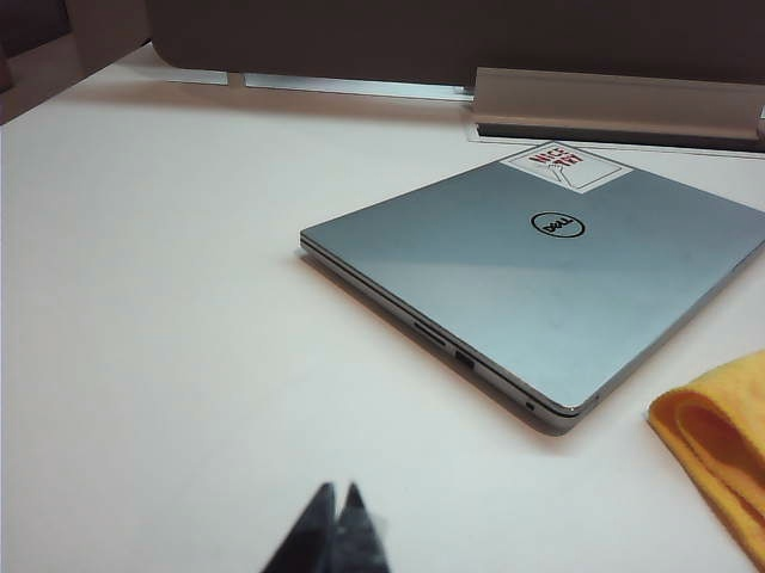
If you cut the picture in two and binned the half without the rag at (718, 437), which half, right or left, did you bin? Format: JSON
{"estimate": "left"}
Viewing this photo the right way up, on which side of the laptop at (549, 288) does the rag at (718, 437) appear: right or left? Format: JSON
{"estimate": "right"}
